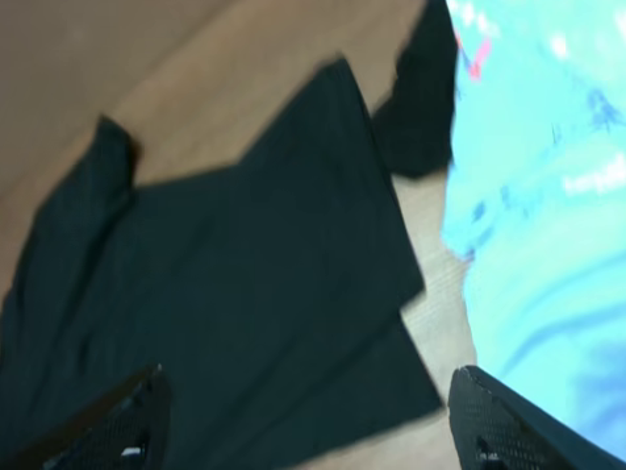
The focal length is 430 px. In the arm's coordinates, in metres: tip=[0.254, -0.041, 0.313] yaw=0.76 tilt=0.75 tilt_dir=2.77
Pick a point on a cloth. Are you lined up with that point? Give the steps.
Cloth: at (232, 274)
Spot straight below the gripper: (441, 347)
Error right in the image ≈ -0.225 m
Error up in the image ≈ 0.077 m
Image right, in the arm's axes = (cos(yaw), sin(yaw)) = (cos(0.76), sin(0.76)) = (0.725, 0.689)
Image up, in the arm's axes = (-sin(yaw), cos(yaw)) = (-0.689, 0.725)
Move = error right × image right + error up × image up = -0.225 × (0.725, 0.689) + 0.077 × (-0.689, 0.725) = (-0.216, -0.099) m
Goal = tip + move = (0.254, -0.041) + (-0.216, -0.099) = (0.038, -0.140) m
Distance to move = √((-0.216)² + (-0.099)²) = 0.238 m
Lined up (within 0.02 m)? 0.238 ≥ 0.02, so no
